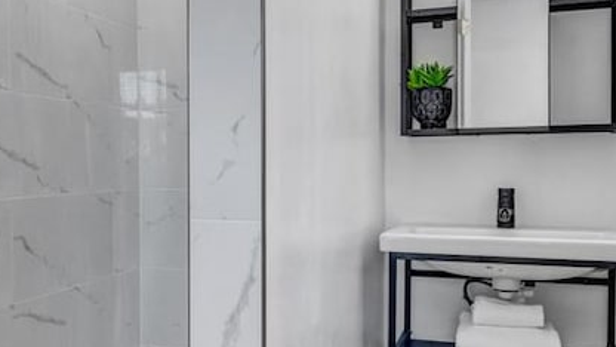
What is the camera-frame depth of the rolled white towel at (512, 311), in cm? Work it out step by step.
Opposite edges: (469, 309), (544, 318)
Actual size across the line of sight: about 21.5 cm
Size in the image = sqrt((544 - 469)^2 + (318 - 309)^2) = 76 px
Focal length: about 800 px
Distance from the camera = focal length * actual size / size in the image = 800 * 21.5 / 76 = 226.3 cm
